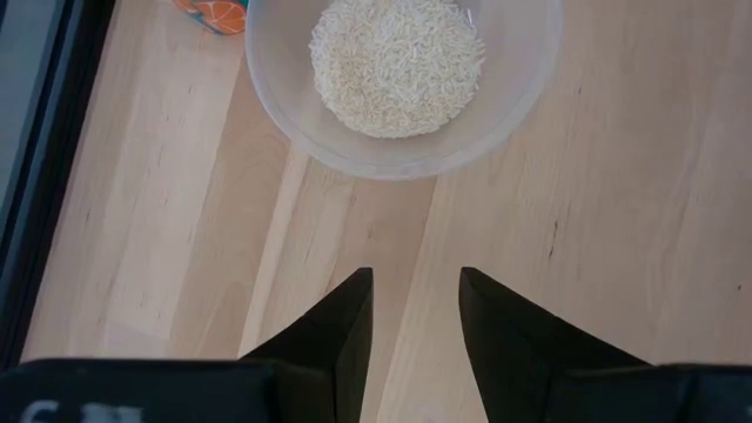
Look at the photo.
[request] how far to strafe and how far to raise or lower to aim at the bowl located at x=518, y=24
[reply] 2.5 inches to the right, then 3.2 inches up
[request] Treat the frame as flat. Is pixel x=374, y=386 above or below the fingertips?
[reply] below
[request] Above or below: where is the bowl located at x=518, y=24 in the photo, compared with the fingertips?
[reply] above
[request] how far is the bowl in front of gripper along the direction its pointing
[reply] 5.0 inches
